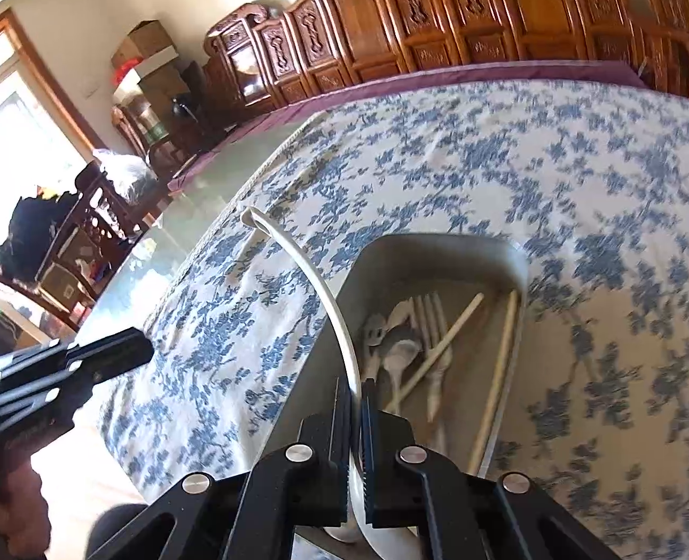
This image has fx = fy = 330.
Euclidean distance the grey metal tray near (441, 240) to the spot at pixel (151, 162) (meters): 1.781
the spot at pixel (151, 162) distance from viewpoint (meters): 1.478
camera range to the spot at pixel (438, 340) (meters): 0.222
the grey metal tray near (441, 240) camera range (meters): 0.226
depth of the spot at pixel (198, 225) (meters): 0.587
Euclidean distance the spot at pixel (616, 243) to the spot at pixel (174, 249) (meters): 0.667
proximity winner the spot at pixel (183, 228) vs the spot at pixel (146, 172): spot at pixel (183, 228)
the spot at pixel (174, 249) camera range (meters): 0.574
